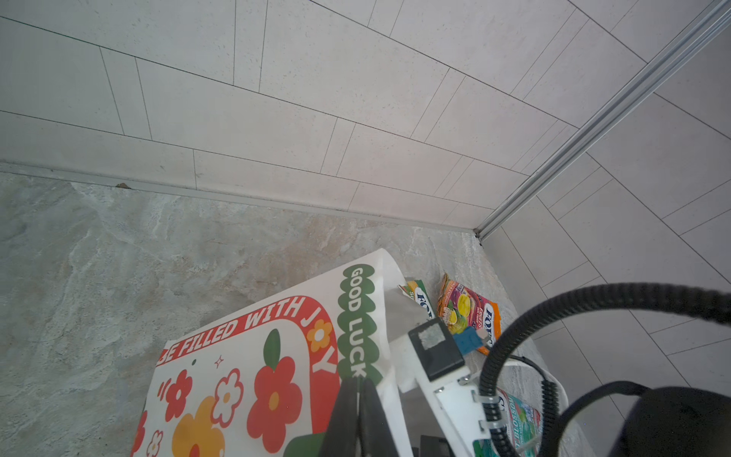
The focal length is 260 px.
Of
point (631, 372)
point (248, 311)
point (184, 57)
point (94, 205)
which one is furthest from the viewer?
point (631, 372)

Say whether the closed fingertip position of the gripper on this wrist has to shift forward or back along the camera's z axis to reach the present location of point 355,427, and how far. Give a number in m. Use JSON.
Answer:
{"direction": "back", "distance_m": 0.028}

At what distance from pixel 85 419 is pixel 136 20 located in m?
0.441

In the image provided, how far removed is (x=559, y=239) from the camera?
637 mm

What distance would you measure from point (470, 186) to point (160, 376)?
704 millimetres

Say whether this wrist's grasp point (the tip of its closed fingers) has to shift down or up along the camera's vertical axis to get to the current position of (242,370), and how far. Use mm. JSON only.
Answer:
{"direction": "down", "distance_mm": 22}

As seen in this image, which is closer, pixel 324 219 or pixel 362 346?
pixel 362 346

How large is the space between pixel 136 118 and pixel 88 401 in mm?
372

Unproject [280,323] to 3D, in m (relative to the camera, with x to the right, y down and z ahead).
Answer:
(-0.046, 0.046, 0.159)

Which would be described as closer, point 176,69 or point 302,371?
point 302,371

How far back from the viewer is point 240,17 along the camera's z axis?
337 millimetres

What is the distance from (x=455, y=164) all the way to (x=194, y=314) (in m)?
0.595

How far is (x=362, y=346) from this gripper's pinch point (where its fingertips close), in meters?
0.028

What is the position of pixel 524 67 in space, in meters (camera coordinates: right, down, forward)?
(0.308, -0.297, 0.459)

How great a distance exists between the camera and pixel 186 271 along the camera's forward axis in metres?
0.400

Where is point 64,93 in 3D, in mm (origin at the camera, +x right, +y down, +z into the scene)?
(-406, -200, 360)

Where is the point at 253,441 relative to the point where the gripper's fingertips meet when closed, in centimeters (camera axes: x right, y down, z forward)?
(-5.0, 4.4, 3.7)

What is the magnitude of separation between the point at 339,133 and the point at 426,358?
1.410 ft

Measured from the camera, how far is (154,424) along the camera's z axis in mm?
185

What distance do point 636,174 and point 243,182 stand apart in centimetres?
80.9

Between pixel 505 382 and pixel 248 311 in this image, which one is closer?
pixel 248 311

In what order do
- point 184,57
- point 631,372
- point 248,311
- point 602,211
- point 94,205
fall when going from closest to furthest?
point 248,311 → point 184,57 → point 94,205 → point 631,372 → point 602,211

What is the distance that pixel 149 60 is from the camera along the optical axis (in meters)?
0.354

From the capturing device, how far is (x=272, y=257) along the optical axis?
1.548 feet

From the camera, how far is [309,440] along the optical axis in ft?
0.354

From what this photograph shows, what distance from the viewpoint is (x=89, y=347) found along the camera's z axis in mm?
307

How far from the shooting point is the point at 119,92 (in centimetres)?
37.3
